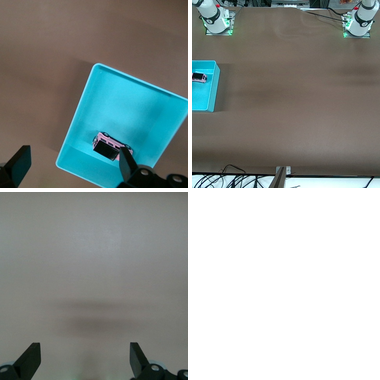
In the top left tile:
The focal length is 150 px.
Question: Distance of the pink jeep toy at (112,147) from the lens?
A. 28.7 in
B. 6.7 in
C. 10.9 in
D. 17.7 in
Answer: D.

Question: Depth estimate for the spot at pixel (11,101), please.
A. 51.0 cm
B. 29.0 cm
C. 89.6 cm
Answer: A.

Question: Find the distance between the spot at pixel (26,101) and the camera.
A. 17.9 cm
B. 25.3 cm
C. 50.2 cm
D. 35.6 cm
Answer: C.

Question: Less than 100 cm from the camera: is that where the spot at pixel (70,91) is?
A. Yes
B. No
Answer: A.

